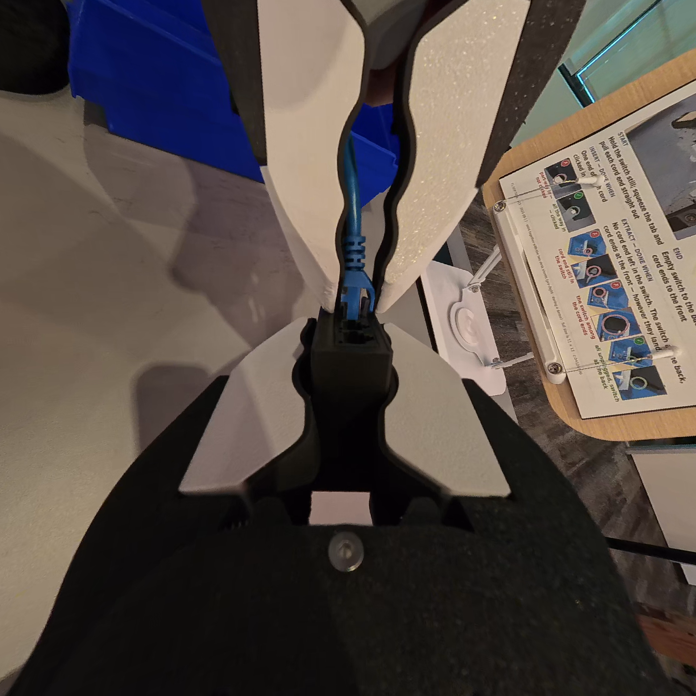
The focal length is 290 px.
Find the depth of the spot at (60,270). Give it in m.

about 0.202 m

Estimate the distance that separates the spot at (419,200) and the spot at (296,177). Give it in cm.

about 3.9 cm

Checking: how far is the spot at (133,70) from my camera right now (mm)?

about 202 mm

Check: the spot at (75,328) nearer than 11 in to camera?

yes

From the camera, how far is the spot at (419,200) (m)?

about 0.093 m

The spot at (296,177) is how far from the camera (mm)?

about 88 mm

